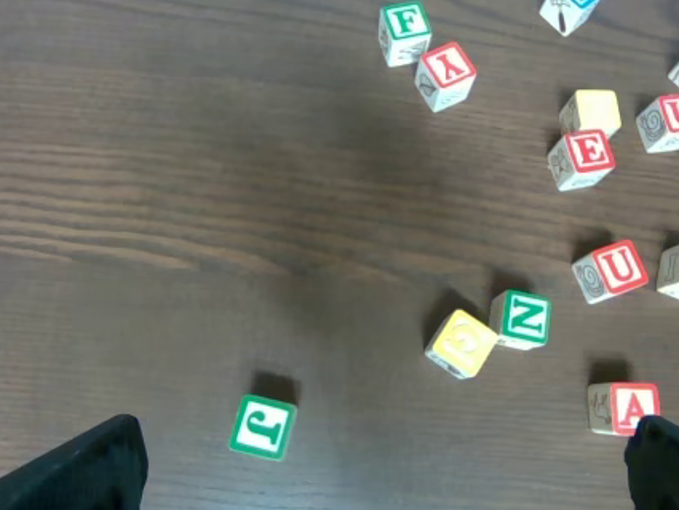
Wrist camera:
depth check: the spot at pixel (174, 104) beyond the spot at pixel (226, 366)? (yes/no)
Yes
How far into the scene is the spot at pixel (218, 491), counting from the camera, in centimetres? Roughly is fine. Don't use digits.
Thirty-one centimetres
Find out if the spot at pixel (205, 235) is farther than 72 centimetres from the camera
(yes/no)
No
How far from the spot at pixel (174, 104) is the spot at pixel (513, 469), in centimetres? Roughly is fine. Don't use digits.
Thirty-three centimetres
